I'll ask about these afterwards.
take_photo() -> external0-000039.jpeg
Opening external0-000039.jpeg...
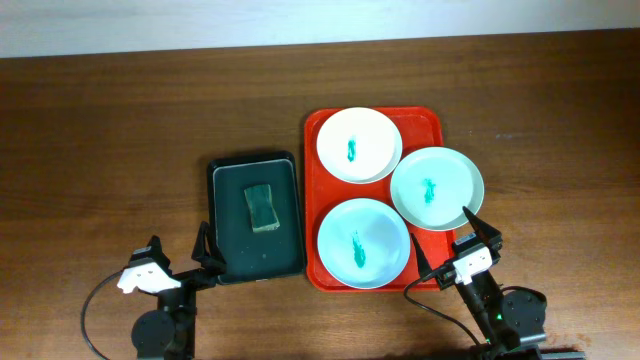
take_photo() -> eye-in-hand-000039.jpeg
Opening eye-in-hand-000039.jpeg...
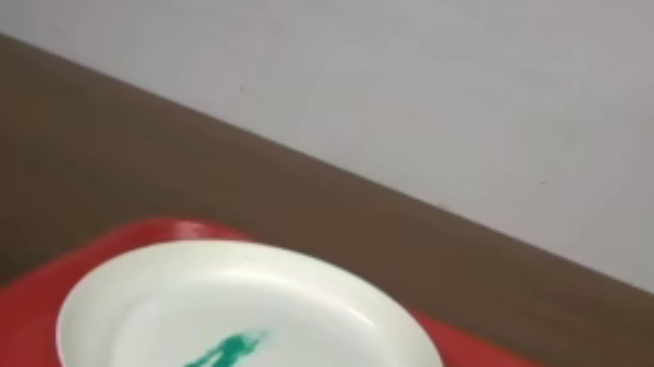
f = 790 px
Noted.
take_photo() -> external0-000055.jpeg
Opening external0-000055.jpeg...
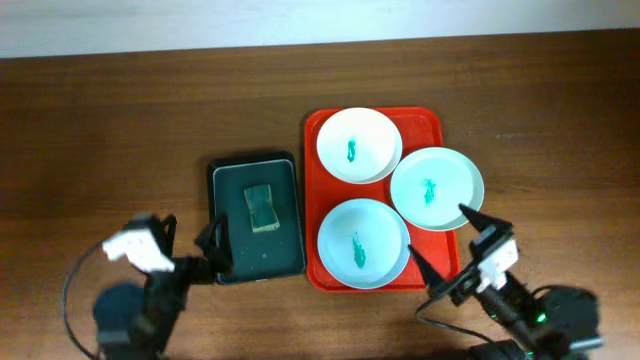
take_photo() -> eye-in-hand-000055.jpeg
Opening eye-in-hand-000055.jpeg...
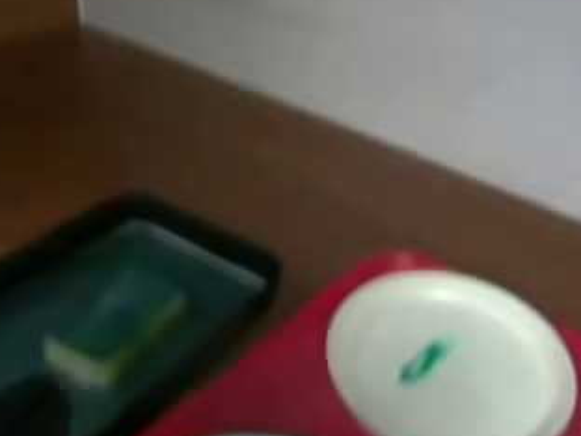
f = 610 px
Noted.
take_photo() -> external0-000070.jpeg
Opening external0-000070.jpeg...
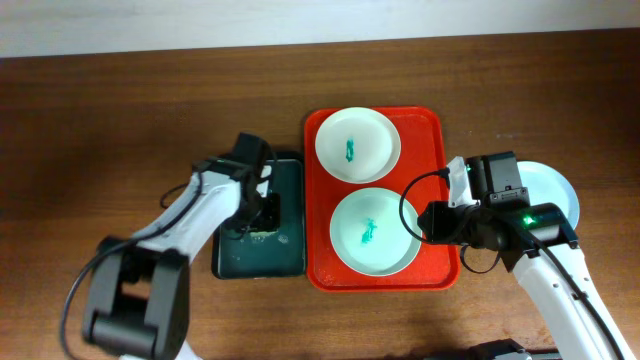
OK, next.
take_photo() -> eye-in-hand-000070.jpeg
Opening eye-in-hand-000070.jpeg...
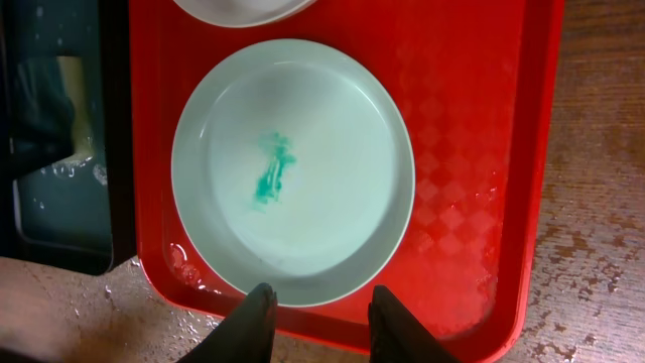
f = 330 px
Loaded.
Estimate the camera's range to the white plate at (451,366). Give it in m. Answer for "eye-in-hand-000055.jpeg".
0.471

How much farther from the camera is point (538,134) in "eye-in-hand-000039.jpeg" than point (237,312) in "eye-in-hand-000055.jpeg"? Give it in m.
0.110

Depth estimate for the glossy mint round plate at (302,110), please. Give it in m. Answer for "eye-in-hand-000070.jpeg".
0.238

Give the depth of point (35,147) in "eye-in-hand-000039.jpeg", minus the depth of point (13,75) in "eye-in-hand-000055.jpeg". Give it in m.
-0.322

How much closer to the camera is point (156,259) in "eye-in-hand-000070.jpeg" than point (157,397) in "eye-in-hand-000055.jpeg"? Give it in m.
0.107

